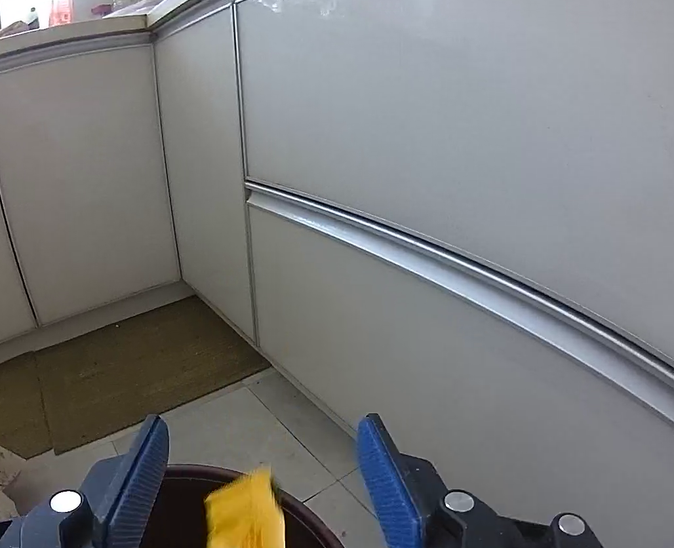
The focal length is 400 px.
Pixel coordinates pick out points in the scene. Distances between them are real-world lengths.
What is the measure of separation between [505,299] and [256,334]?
52.4 centimetres

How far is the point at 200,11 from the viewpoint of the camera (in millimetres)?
577

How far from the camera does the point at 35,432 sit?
591mm

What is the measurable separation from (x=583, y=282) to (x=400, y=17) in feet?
0.908

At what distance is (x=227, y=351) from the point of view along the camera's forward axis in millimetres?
888

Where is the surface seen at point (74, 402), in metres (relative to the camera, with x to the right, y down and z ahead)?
(-0.544, 0.260, 0.685)

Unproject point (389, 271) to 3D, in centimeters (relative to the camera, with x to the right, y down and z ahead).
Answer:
(5.8, -0.4, 43.9)

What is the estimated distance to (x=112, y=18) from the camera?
0.657m

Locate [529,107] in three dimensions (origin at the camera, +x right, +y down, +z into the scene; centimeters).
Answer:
(15.2, -13.0, 26.9)

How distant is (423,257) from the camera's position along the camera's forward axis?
402mm

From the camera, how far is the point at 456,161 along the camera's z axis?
0.339m

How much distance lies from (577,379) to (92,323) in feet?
3.383

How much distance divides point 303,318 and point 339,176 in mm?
237

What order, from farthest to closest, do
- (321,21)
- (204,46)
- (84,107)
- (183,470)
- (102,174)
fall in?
1. (102,174)
2. (84,107)
3. (204,46)
4. (321,21)
5. (183,470)

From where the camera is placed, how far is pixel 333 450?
0.648 metres

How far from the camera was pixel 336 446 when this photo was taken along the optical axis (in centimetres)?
65.8

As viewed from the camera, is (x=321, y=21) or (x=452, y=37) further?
(x=321, y=21)

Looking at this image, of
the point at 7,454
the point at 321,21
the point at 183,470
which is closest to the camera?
the point at 183,470

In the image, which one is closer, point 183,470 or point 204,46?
point 183,470

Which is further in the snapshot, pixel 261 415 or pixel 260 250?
pixel 261 415

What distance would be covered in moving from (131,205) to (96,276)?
19.5cm

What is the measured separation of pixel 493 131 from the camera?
30.1cm

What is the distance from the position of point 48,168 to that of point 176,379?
556mm
